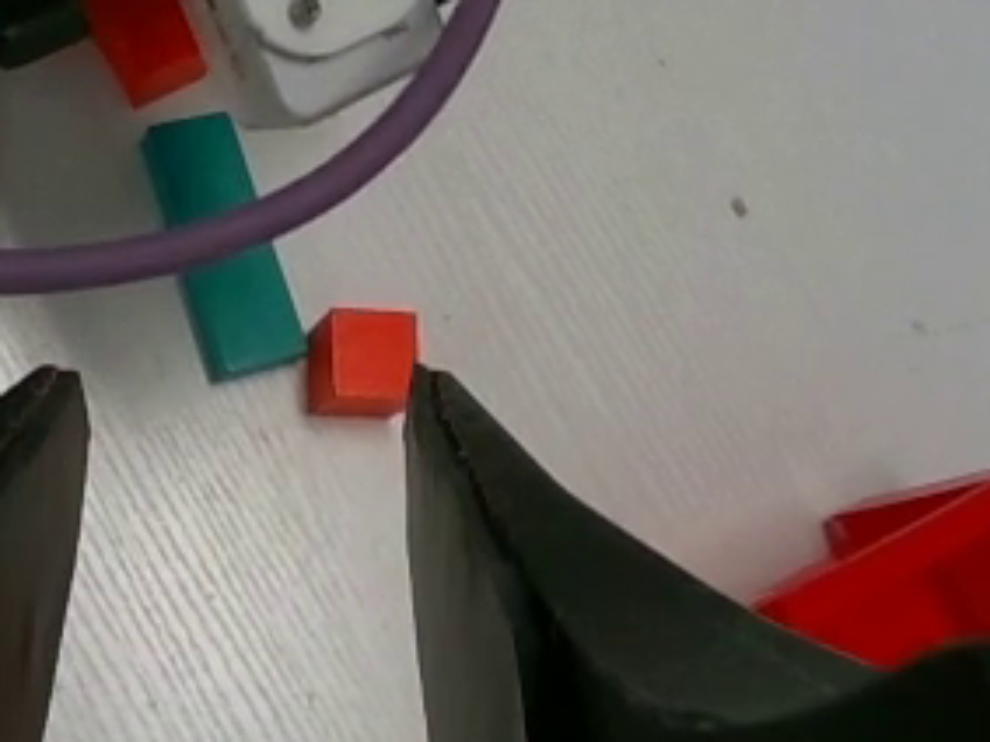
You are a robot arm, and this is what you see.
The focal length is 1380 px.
The real width of the red cube at (x=362, y=358) is roughly 2.9 cm.
